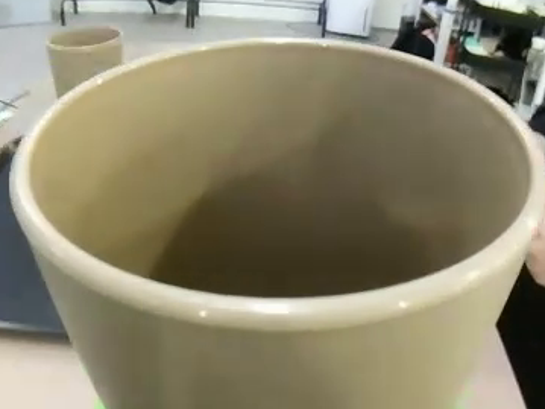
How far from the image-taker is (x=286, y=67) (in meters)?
0.117

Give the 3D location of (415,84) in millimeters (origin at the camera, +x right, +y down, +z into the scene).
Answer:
(29, -24, 107)

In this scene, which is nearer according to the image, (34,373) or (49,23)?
(34,373)

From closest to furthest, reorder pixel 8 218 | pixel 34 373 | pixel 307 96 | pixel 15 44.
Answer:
pixel 307 96, pixel 34 373, pixel 8 218, pixel 15 44

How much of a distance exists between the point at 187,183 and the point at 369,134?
0.042 m

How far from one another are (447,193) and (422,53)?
3.203 meters

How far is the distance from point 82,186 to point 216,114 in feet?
0.113

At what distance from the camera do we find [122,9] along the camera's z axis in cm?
413.8

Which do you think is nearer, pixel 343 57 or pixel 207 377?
pixel 207 377

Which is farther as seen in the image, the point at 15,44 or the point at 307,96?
the point at 15,44

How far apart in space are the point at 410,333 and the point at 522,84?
129.28 inches

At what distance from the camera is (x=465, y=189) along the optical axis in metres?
0.102

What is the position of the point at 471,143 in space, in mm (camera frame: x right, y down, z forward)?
(37, -11, 98)

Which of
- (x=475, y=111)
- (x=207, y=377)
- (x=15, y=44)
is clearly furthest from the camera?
(x=15, y=44)

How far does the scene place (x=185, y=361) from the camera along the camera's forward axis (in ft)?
0.206

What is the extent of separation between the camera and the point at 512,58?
280.0cm

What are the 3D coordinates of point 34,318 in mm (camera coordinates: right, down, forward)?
(-202, 96, 432)

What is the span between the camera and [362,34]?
404.1 centimetres

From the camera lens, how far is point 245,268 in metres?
0.142

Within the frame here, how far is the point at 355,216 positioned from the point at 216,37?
386.4 centimetres

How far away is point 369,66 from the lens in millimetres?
112

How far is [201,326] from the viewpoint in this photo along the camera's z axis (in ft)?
0.191
